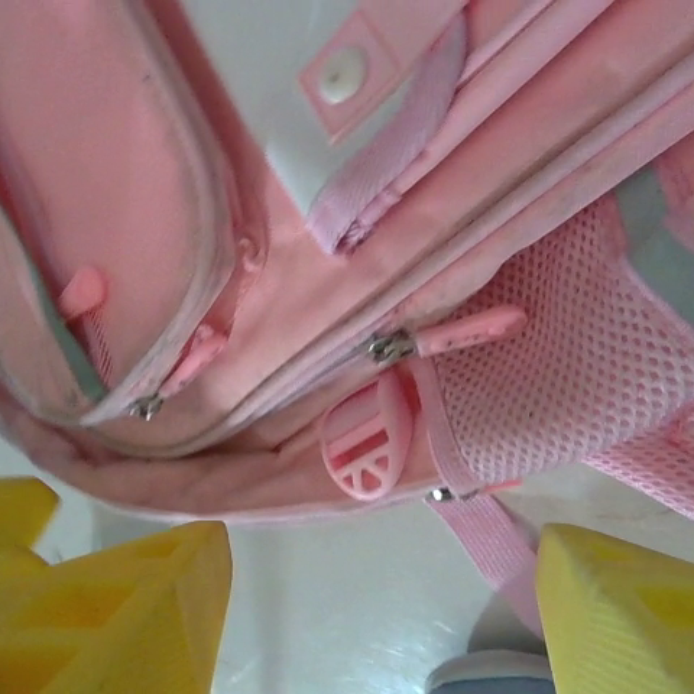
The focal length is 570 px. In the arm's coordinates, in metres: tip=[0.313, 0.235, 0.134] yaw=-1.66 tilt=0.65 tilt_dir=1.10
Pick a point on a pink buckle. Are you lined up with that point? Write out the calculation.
Pink buckle: pixel (367, 441)
Spot straight below the gripper: (524, 434)
Error right in the image ≈ -0.050 m
Error up in the image ≈ -0.015 m
Image right, in the arm's axes = (cos(yaw), sin(yaw)) = (cos(-1.66), sin(-1.66)) = (-0.089, -0.996)
Image up, in the arm's axes = (-sin(yaw), cos(yaw)) = (0.996, -0.089)
Move = error right * image right + error up * image up = -0.050 * (-0.089, -0.996) + (-0.015) * (0.996, -0.089) = (-0.010, 0.051) m
Target = tip + move = (0.313, 0.235) + (-0.010, 0.051) = (0.303, 0.286) m
Distance to move = sqrt((-0.010)^2 + 0.051^2) = 0.052 m
Lined up (within 0.02 m)? 0.052 >= 0.02, so no
